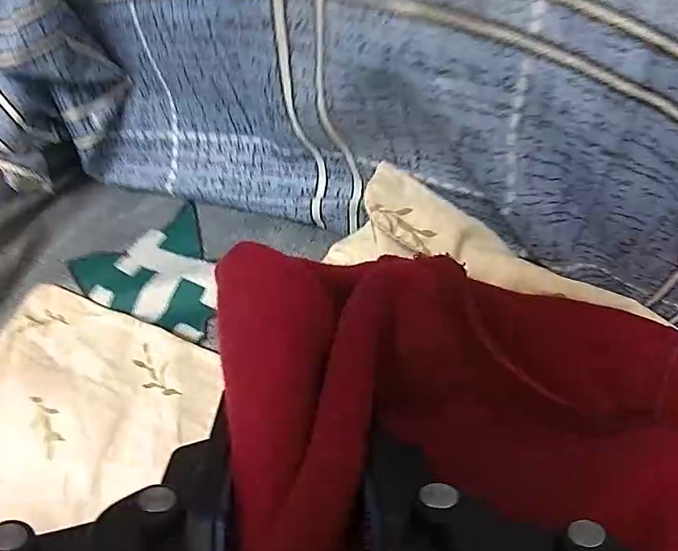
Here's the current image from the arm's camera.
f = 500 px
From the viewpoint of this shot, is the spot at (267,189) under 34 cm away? yep
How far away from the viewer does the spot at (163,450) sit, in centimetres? 14.5
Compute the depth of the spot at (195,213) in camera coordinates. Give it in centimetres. 21.9
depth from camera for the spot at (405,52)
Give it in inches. 5.0
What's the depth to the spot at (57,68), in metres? 0.168
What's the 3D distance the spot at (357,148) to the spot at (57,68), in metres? 0.128
